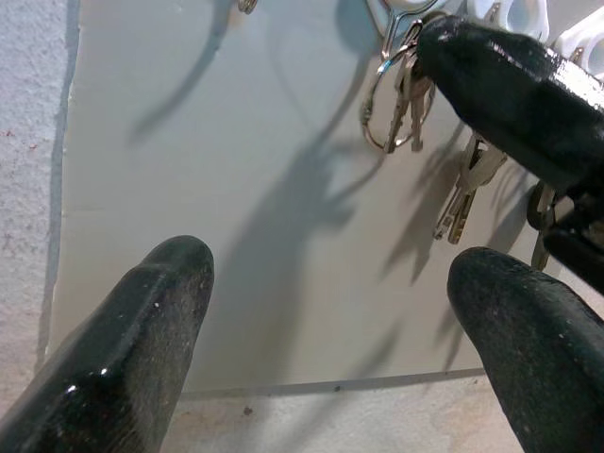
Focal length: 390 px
* **point (399, 266)/point (310, 108) closer to camera:** point (310, 108)
* **point (531, 253)/point (45, 105) closer to camera:** point (45, 105)
* **point (496, 260)/point (298, 192) closer to camera:** point (496, 260)
